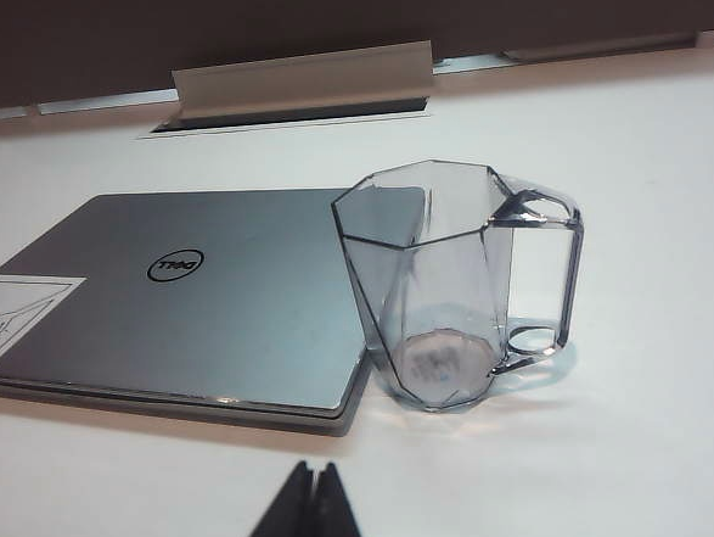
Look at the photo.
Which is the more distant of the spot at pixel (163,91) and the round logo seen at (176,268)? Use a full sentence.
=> Of the spot at pixel (163,91) and the round logo seen at (176,268), the one with the larger depth is the spot at pixel (163,91).
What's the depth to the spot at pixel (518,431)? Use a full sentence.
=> The range from the camera to the spot at pixel (518,431) is 25.5 centimetres.
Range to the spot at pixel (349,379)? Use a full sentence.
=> Relative to the camera, the spot at pixel (349,379) sits at a depth of 28.0 centimetres.
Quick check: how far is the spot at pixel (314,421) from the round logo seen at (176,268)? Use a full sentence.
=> Taking depth into account, the spot at pixel (314,421) and the round logo seen at (176,268) are 18.1 centimetres apart.
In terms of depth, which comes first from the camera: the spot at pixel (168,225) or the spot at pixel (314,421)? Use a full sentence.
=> Comparing the spot at pixel (168,225) and the spot at pixel (314,421), the smaller distance from the camera belongs to the spot at pixel (314,421).
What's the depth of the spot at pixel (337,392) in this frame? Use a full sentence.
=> The distance from the camera to the spot at pixel (337,392) is 27.3 centimetres.
